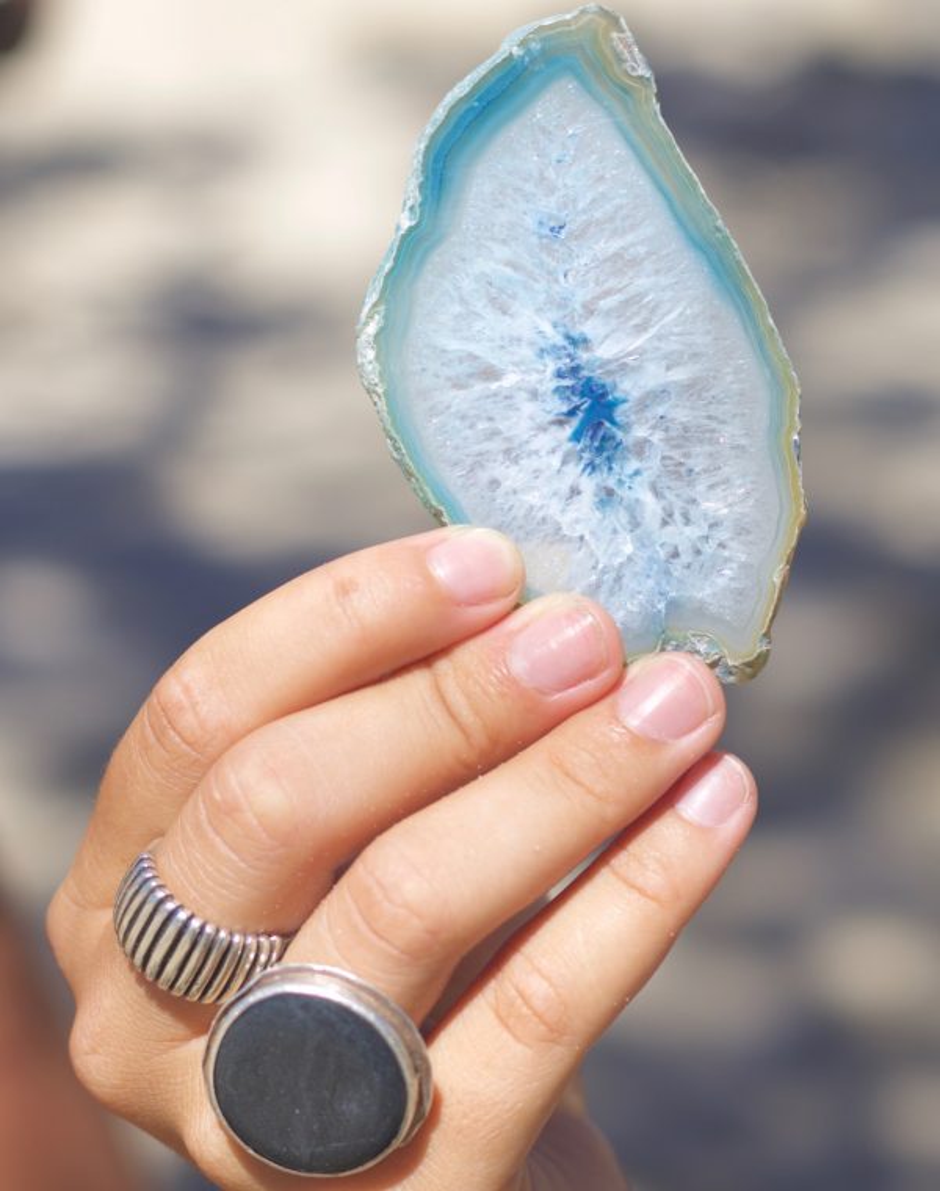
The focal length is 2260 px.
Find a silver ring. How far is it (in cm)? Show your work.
Pixel: (317, 1071)
Edge pixels: (212, 1028), (426, 1114)
Apparent span = sqrt((426 - 212)^2 + (1114 - 1028)^2) = 231 px
Actual span: about 2.7 cm
Depth = focal length * actual span / apparent span = 2260 * 2.7 / 231 = 26.4 cm
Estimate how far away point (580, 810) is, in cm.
27.1
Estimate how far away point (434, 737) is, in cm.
27.7
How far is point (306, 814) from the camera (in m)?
0.272
